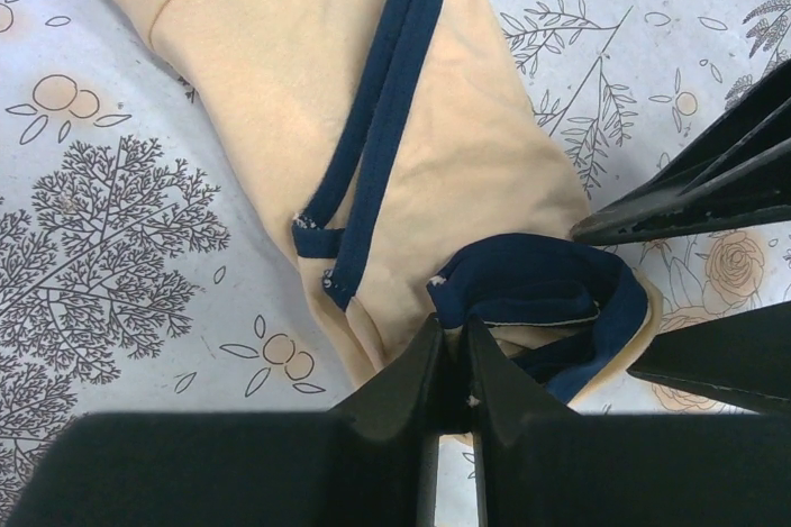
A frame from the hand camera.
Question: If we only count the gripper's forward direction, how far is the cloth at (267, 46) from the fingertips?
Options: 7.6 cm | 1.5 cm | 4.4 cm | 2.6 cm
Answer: 4.4 cm

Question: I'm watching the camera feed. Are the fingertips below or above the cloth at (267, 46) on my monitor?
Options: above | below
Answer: below

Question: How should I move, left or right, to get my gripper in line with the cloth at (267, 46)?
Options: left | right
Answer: left

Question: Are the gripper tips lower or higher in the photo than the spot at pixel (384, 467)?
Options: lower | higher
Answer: higher

